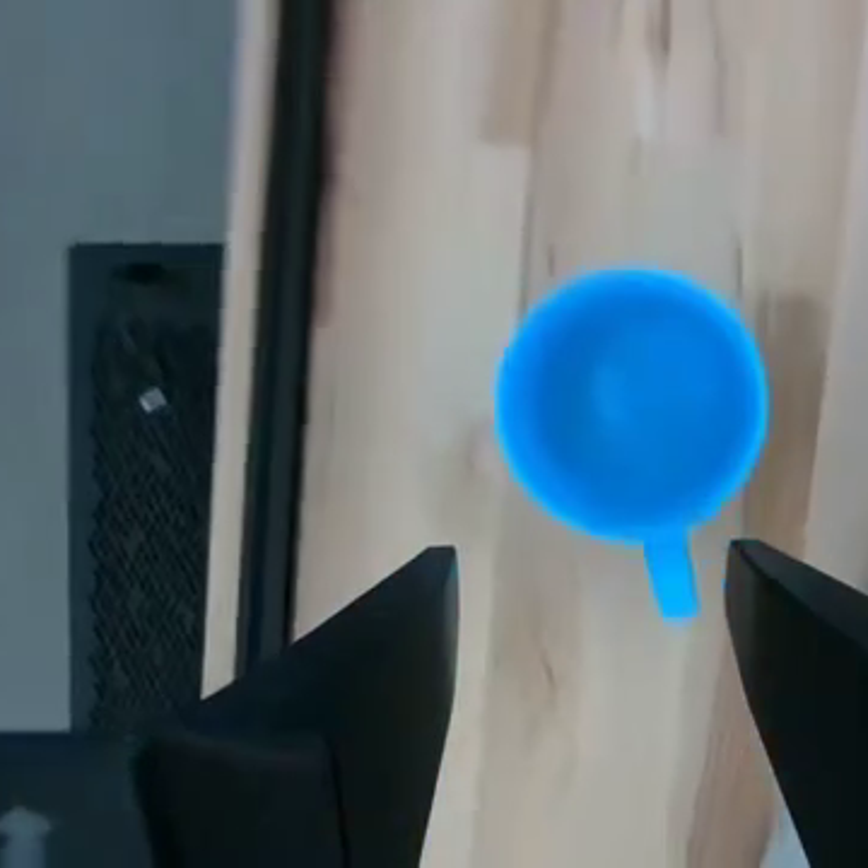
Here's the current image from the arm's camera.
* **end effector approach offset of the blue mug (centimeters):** 22.6
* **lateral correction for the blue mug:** right
